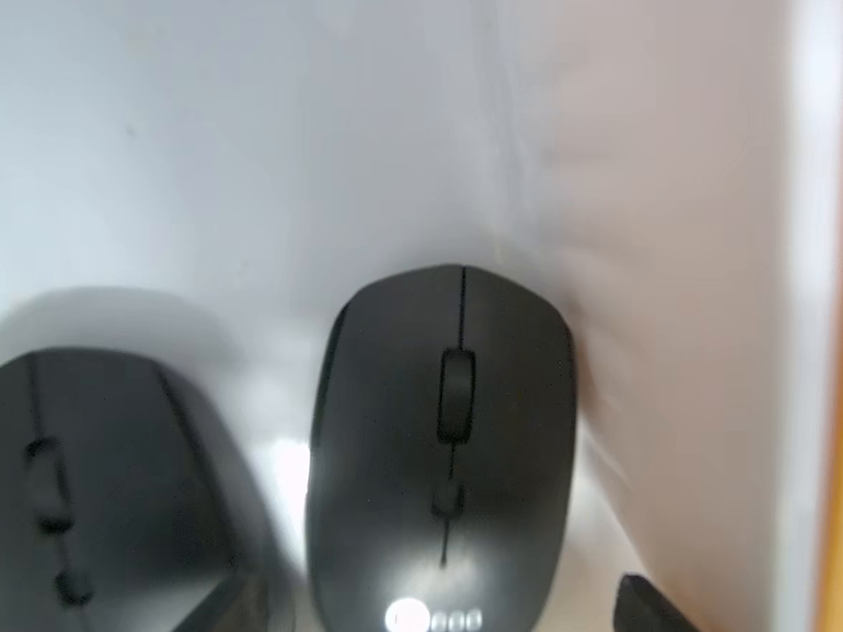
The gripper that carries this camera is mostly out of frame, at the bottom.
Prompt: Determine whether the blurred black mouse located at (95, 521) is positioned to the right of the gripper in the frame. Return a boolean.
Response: False

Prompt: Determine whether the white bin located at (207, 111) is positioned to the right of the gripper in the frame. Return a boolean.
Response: False

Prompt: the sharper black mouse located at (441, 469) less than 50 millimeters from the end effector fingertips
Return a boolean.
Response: True

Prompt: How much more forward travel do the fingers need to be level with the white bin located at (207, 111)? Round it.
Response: 5 centimeters

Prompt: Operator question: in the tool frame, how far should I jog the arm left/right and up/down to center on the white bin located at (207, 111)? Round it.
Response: 5 centimeters left, 8 centimeters up

